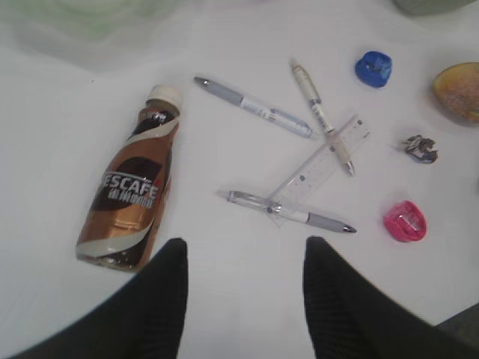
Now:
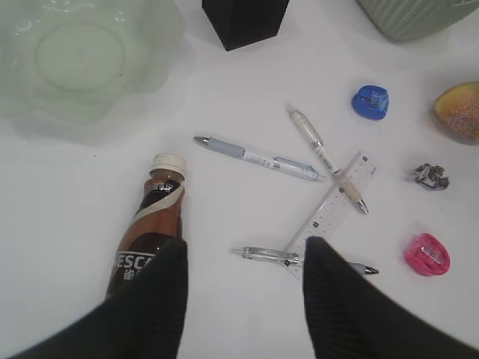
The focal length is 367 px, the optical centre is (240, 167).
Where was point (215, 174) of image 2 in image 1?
[211, 117]
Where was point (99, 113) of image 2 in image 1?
[100, 38]
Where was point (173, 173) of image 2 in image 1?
[169, 106]
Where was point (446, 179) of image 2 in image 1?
[435, 152]
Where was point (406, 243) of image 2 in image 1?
[387, 208]
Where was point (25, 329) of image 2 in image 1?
[5, 237]
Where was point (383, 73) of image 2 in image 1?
[390, 43]
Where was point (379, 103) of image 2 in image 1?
[382, 71]
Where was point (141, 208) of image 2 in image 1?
[134, 133]
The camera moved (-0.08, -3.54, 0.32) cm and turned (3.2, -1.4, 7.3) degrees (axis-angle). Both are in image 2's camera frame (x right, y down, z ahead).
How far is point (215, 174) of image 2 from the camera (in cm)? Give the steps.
Match in image 1: (211, 117)
Lens distortion: small
Without the rotation = (211, 117) rotated by (-3.2, 1.4, -7.3) degrees = (215, 141)
Parallax in y = 141 - 174 = -33 px
Pixels from centre = 141 - 167 = -26 px
Depth = (focal length * move down - pixels from centre * move ahead) / parallax = (367 * (-3.54) - (-26) * 0.32) / (-33) = (-1299.18 - (-8.32)) / (-33) = -1290.86 / (-33) = 39.1 cm
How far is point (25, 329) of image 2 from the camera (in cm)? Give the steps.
Match in image 1: (5, 237)
Lens distortion: small
Without the rotation = (5, 237) rotated by (-3.2, 1.4, -7.3) degrees = (26, 286)
Parallax in y = 286 - 329 = -43 px
Pixels from centre = 286 - 167 = 119 px
Depth = (focal length * move down - pixels from centre * move ahead) / parallax = (367 * (-3.54) - 119 * 0.32) / (-43) = (-1299.18 - 38.08) / (-43) = -1337.26 / (-43) = 31.1 cm
